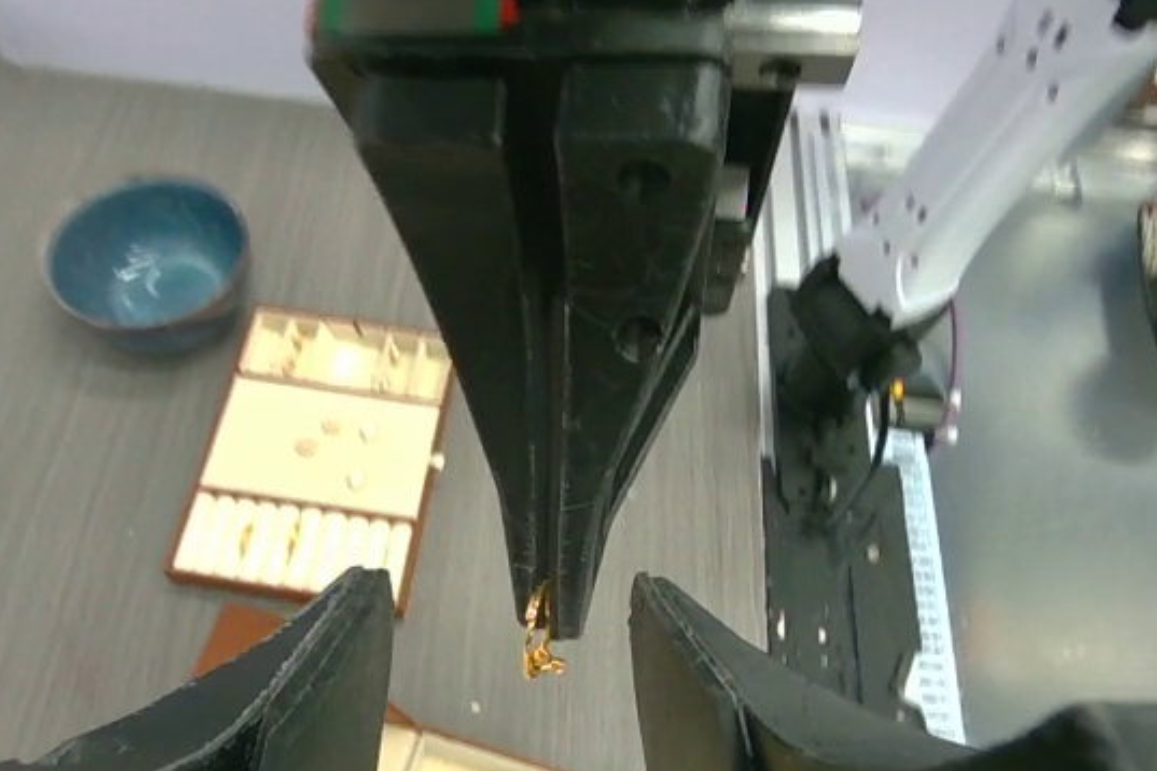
Suppose someone pokes the tray seen at 322,464 so it slides right in the picture; does it go away from the centre or toward the centre of the frame?
Toward the centre
If the image centre were the origin and the x-axis pointed right, would the tray seen at 322,464's x value be positive or negative?
Negative
If the gripper is at the image centre, which way, right or left, must it move in the image to reach the blue bowl seen at 149,255?
Left
